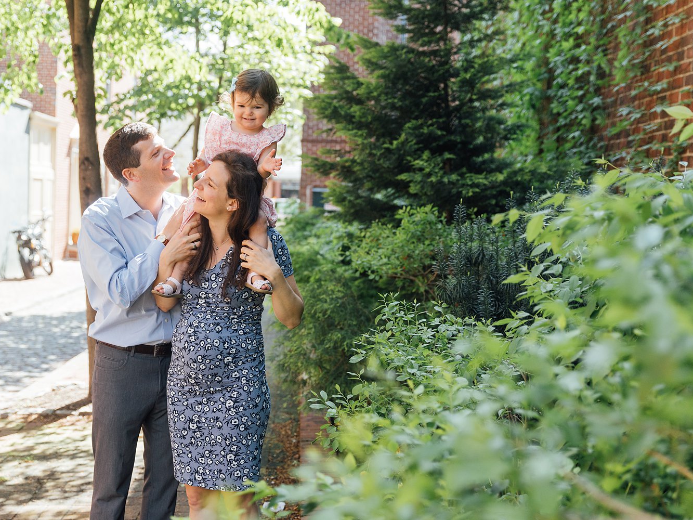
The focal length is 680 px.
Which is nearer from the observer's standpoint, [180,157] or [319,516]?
[319,516]

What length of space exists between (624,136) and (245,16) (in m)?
4.21

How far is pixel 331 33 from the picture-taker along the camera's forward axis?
22.9 ft

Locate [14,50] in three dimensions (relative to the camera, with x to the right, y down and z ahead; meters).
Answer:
(-3.93, -2.48, 8.04)

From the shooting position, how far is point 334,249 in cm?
586

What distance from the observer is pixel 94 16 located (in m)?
5.70

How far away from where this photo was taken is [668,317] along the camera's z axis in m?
0.70

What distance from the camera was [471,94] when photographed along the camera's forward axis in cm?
592

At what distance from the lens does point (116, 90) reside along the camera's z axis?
25207 millimetres

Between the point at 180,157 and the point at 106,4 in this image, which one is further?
the point at 180,157

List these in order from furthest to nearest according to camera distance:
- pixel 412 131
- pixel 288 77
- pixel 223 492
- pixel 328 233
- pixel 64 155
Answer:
pixel 64 155 → pixel 288 77 → pixel 328 233 → pixel 412 131 → pixel 223 492

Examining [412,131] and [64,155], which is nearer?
[412,131]

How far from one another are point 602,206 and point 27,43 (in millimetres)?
8125

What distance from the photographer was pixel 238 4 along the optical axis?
7.33 m

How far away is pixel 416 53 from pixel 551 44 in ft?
6.47

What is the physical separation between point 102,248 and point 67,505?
6.28 feet

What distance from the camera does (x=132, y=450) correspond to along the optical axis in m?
3.16

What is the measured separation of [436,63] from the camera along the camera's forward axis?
594cm

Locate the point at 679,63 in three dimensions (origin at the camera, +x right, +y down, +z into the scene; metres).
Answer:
(2.40, -1.42, 4.94)

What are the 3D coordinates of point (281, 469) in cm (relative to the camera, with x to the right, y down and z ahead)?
(-43, 139, 452)

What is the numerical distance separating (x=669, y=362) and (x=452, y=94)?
18.1ft

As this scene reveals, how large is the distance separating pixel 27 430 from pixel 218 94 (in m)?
7.21

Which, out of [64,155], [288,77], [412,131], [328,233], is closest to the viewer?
[412,131]
